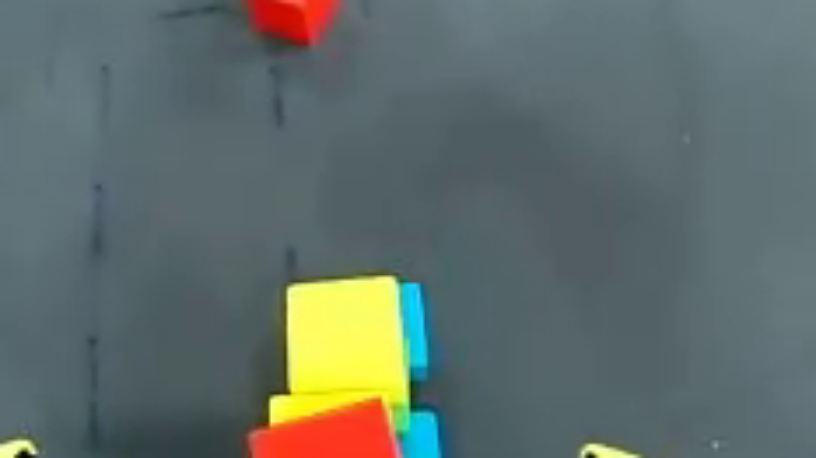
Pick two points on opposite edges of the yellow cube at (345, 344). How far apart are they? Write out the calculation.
Physical size ≈ 3.0 cm
Edge pixels: (288, 344), (404, 344)
Size in the image = 404 - 288 = 116 px
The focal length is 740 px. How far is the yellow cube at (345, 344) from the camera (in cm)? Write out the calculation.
Depth = focal length * physical size / size in the image = 740 * 3.0 / 116 = 19.1 cm
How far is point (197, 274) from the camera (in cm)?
30.0
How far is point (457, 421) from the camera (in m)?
0.261
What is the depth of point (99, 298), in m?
0.300
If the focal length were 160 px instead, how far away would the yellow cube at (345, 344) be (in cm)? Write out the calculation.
Depth = focal length * physical size / size in the image = 160 * 3.0 / 116 = 4.1 cm
